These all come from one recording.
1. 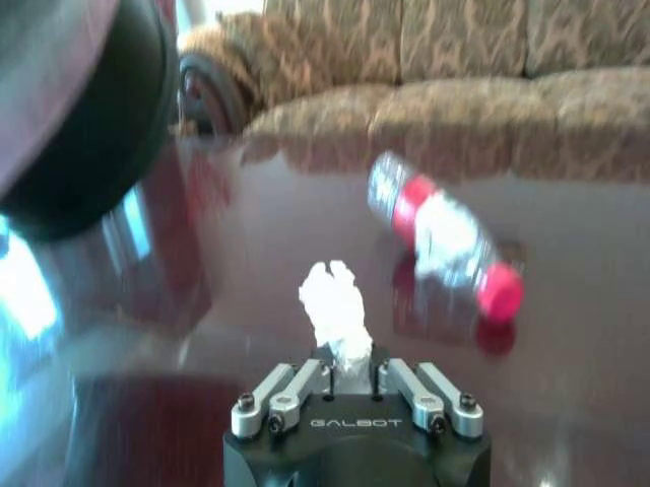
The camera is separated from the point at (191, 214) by 557 mm.
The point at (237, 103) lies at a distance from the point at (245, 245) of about 1080 mm.
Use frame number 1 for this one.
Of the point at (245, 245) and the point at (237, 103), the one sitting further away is the point at (237, 103).
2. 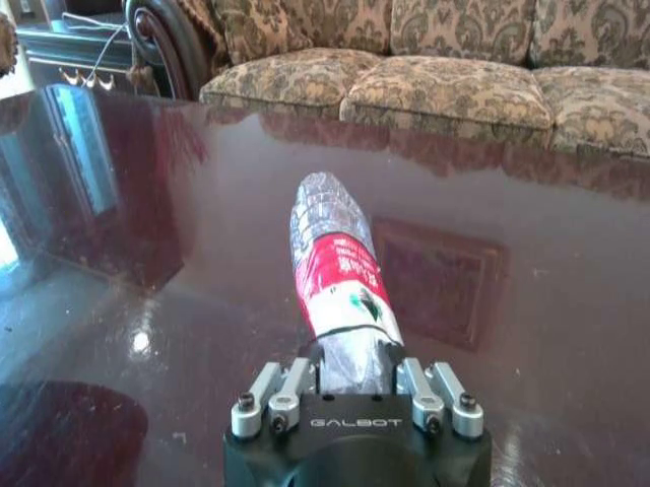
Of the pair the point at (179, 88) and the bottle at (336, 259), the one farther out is the point at (179, 88).
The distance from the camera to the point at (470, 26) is 1293 mm.
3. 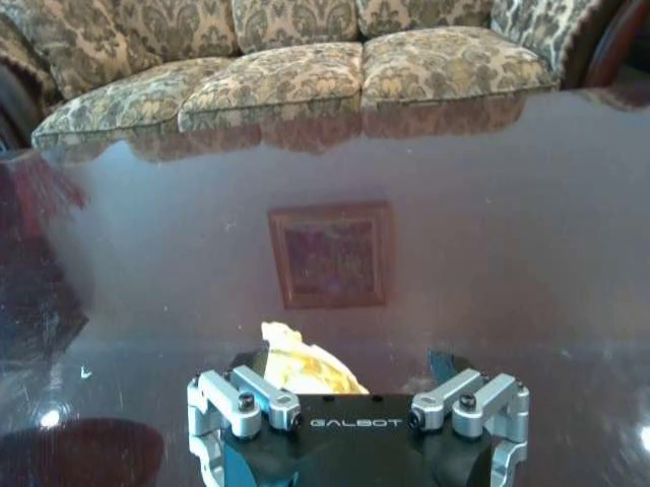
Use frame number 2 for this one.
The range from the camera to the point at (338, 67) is 1176 mm.
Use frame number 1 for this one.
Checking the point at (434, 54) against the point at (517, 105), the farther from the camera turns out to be the point at (434, 54).
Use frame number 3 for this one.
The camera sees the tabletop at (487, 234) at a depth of 333 mm.
